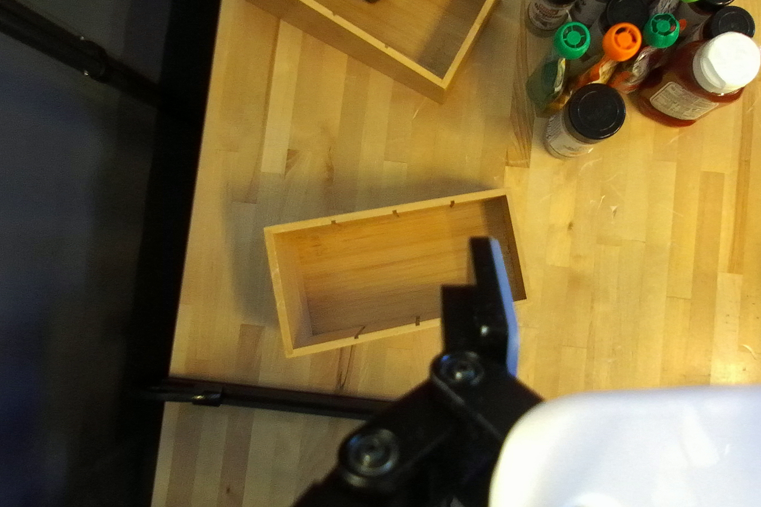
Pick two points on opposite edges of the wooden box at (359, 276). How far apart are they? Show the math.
True span ≈ 26.2 cm
Edge pixels: (274, 292), (516, 249)
Span in the image = √((516 − 274)² + (292 − 249)²) = 246 px
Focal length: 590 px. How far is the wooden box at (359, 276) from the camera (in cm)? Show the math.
Distance = focal length × true span ÷ span in the image = 590 × 26.2 ÷ 246 = 62.8 cm
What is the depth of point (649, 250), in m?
0.68
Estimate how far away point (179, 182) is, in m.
0.92
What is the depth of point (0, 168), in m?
0.60
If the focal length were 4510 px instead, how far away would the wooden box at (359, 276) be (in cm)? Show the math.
Distance = focal length × true span ÷ span in the image = 4510 × 26.2 ÷ 246 = 480.3 cm
